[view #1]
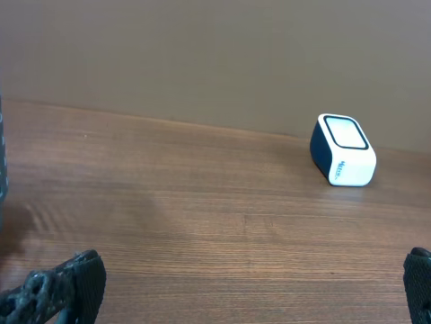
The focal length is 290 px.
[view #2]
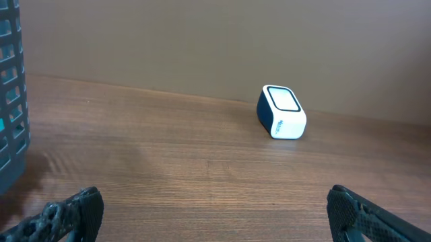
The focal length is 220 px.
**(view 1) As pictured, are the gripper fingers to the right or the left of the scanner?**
left

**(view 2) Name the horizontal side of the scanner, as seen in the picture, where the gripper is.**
left

